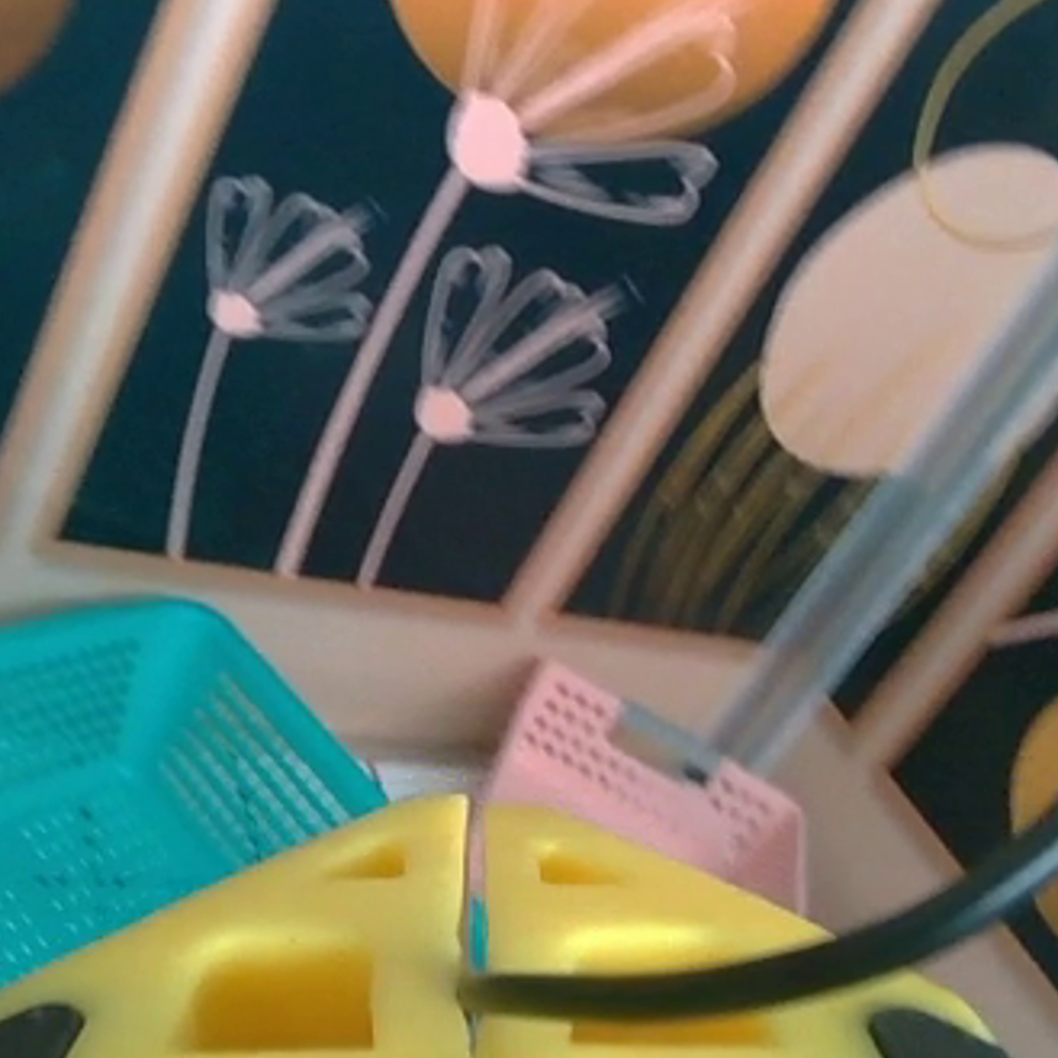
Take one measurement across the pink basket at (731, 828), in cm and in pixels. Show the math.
Physical size ≈ 21.1 cm
Edge pixels: (509, 727), (802, 833)
Apparent size = √((802 - 509)² + (833 - 727)²) = 312 px
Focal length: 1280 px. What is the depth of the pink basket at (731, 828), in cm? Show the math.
Depth = focal length × physical size / apparent size = 1280 × 21.1 / 312 = 86.6 cm
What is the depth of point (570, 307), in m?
0.744
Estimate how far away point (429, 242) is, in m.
0.687
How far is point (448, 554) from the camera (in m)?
0.823
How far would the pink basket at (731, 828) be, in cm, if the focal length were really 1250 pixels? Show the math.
Depth = focal length × physical size / apparent size = 1250 × 21.1 / 312 = 84.5 cm
